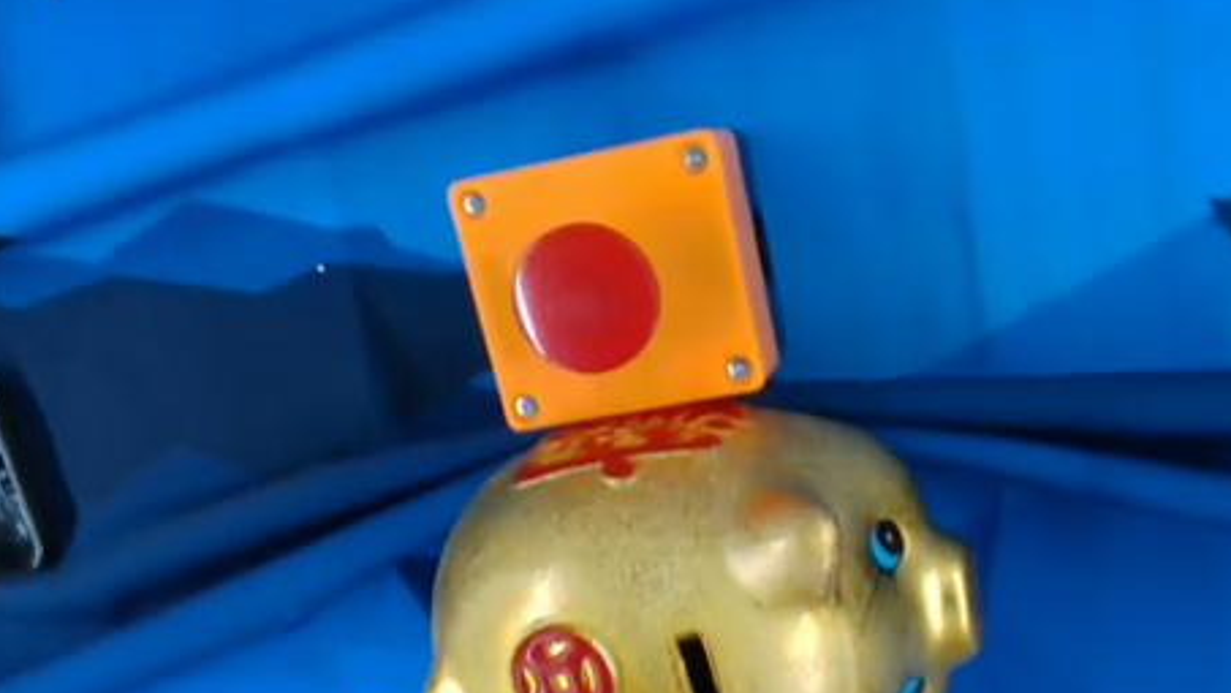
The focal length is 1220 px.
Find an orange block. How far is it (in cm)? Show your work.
Pixel: (604, 235)
Endpoints: (478, 313), (757, 254)
Size in pixels = √((757 - 478)² + (313 - 254)²) = 285 px
Real size ≈ 8.1 cm
Distance = focal length · real size / size in pixels = 1220 · 8.1 / 285 = 34.7 cm
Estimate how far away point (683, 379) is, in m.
0.35
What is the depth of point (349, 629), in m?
0.47
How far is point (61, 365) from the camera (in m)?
0.45
